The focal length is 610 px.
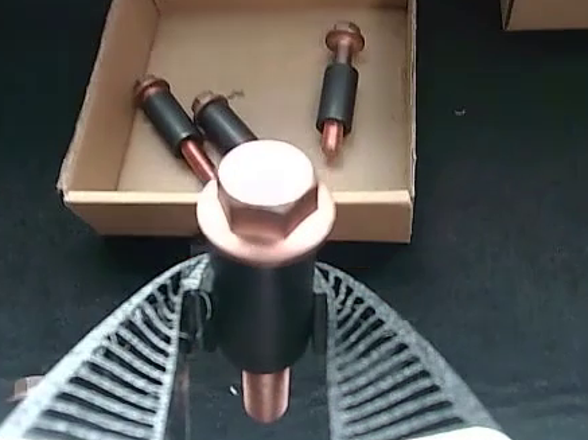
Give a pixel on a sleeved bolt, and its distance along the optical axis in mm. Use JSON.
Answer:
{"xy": [257, 242], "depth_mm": 105}

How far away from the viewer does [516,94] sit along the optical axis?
31.2 centimetres

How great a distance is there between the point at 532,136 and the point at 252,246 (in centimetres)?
23.5

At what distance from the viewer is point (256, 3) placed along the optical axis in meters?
0.36

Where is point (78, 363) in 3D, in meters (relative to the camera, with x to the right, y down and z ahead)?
(-0.032, 0.022, 0.094)

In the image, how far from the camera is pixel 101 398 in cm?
8.9

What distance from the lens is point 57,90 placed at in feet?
1.24

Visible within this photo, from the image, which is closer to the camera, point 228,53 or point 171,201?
point 171,201

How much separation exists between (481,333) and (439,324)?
0.02 m

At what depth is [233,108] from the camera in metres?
0.34

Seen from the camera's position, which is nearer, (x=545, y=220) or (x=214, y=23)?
(x=545, y=220)

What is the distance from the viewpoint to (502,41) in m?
0.33

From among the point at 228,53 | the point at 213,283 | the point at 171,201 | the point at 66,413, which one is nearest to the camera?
the point at 66,413

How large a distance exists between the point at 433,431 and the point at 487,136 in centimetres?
24.0

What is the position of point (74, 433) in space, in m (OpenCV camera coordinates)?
(-0.029, 0.028, 0.084)

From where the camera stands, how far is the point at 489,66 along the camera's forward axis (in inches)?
12.73

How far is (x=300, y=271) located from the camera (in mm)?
109

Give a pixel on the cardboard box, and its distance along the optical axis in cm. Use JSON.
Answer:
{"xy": [163, 210], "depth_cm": 28.7}

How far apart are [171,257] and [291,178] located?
0.22m
